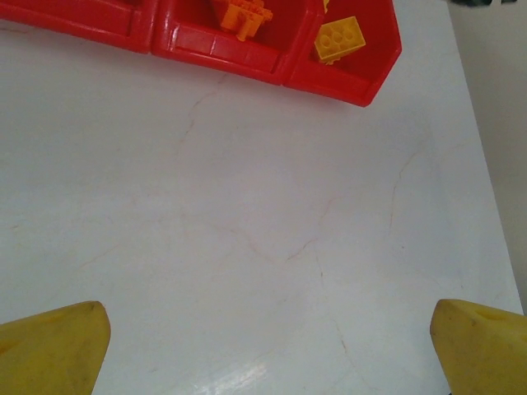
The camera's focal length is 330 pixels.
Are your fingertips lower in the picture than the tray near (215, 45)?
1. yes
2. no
1
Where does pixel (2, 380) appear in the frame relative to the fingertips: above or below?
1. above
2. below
2
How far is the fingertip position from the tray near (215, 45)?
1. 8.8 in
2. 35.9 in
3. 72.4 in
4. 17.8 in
1
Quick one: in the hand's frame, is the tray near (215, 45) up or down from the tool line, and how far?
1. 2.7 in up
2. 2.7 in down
1
